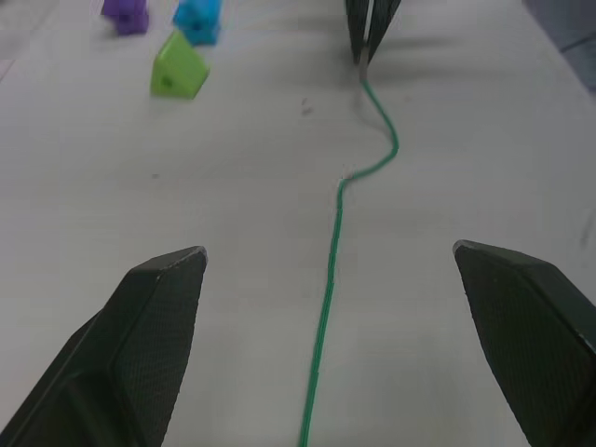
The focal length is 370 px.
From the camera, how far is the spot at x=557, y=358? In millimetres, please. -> 62
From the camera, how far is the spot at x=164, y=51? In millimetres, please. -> 228
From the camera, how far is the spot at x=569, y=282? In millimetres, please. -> 68
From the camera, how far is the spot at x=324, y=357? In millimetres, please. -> 140
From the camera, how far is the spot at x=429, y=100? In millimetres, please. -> 212
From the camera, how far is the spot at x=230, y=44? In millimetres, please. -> 265
